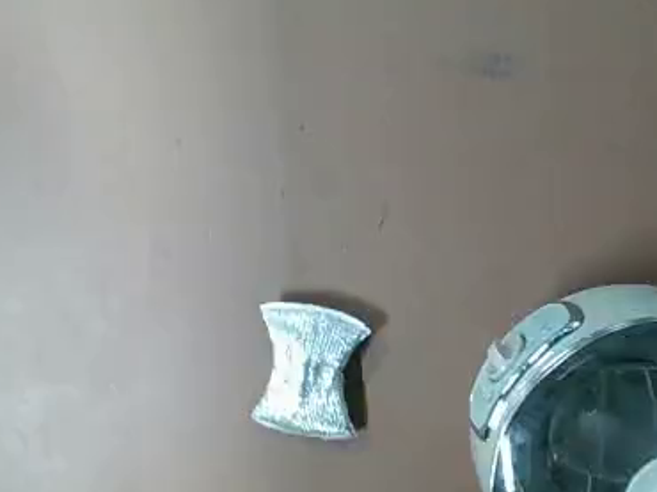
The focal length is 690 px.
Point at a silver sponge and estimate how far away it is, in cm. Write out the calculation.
Pixel: (308, 370)
Endpoints: (299, 433), (318, 307)
Span in the image = sqrt((318 - 299)^2 + (433 - 307)^2) = 127 px
Actual span ≈ 11.4 cm
Depth = focal length * actual span / span in the image = 690 * 11.4 / 127 = 61.9 cm
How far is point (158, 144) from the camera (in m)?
0.565
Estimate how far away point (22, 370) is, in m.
0.613
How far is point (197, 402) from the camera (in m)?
0.615
